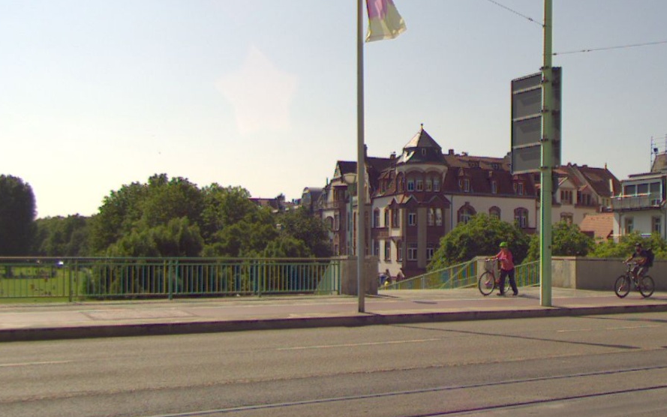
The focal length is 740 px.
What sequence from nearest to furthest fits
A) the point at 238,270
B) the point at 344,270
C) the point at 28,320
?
the point at 28,320 → the point at 344,270 → the point at 238,270

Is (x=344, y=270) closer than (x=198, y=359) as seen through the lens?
No

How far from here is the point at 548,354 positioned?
373 inches

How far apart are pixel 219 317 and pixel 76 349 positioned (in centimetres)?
402

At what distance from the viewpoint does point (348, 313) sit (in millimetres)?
15862

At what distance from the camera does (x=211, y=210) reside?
8121 cm

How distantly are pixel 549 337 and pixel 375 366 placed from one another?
15.6 feet

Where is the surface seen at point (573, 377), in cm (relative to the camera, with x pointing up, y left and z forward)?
(-180, -265, 791)

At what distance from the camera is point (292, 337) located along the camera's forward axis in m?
12.4

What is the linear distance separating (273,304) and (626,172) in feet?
189

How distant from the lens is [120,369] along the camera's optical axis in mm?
8892

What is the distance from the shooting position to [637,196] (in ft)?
204

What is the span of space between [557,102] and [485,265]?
5.52 m

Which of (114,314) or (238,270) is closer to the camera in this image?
(114,314)

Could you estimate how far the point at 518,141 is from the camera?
2054 centimetres

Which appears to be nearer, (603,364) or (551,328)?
(603,364)

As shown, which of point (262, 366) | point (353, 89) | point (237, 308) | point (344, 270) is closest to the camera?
point (262, 366)

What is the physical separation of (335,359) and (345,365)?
1.84 feet

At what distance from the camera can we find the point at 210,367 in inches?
355

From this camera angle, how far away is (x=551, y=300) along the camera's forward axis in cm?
1878

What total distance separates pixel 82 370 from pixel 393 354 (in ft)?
12.8

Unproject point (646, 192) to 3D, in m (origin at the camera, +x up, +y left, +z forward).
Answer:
(1.40, -27.33, 62.80)

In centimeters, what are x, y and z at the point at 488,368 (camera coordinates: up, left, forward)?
(-177, -179, 832)
